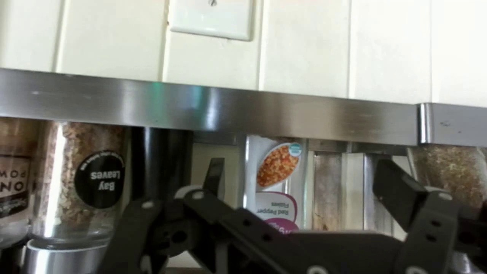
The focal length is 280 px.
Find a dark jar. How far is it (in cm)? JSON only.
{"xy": [161, 163], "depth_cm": 16.6}
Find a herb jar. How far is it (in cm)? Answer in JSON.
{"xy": [452, 179], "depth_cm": 16.4}
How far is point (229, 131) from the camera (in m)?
0.15
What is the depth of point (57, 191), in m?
0.14
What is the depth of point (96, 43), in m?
0.23
